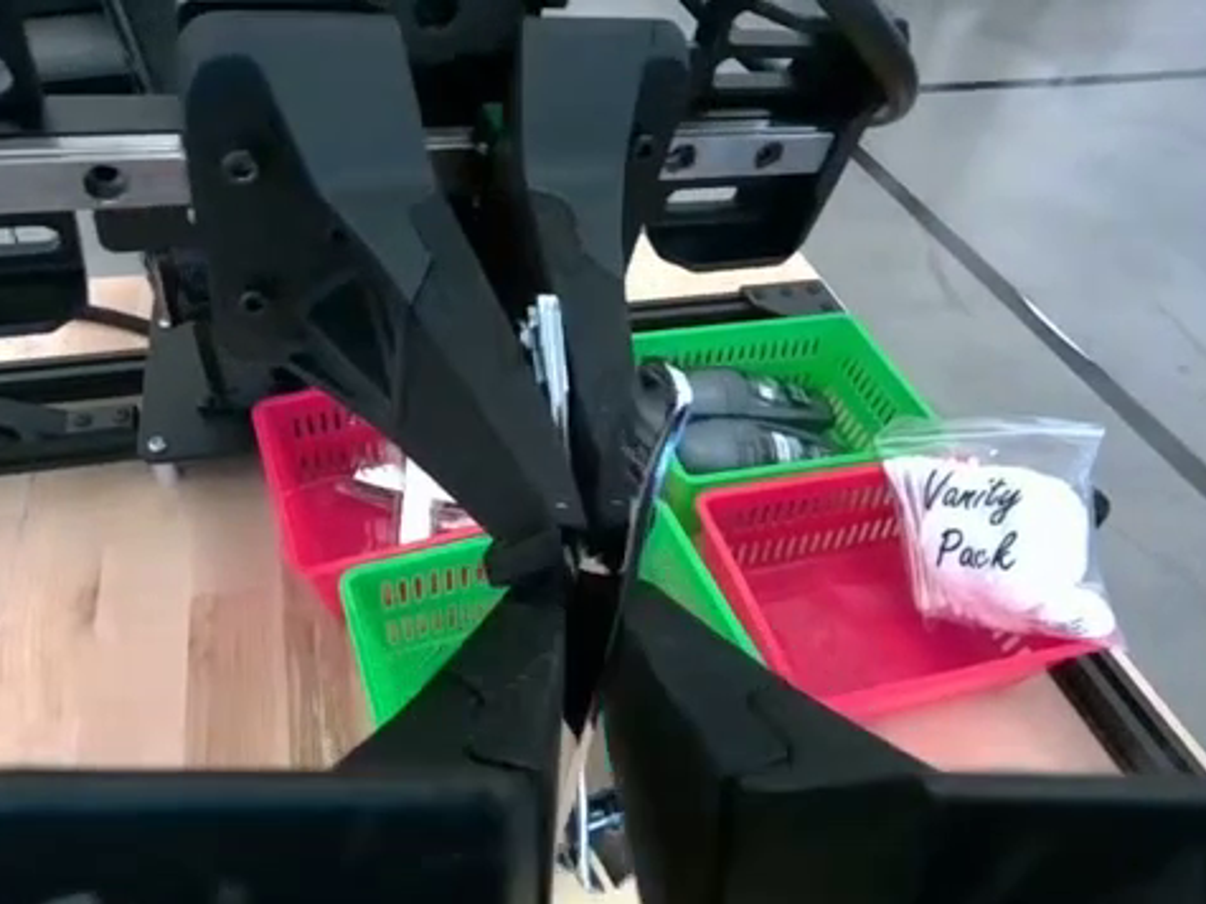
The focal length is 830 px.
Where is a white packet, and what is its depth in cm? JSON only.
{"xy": [991, 473], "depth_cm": 36.0}
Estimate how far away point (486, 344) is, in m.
0.102
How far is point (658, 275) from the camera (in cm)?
60.8
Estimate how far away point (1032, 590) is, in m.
0.347
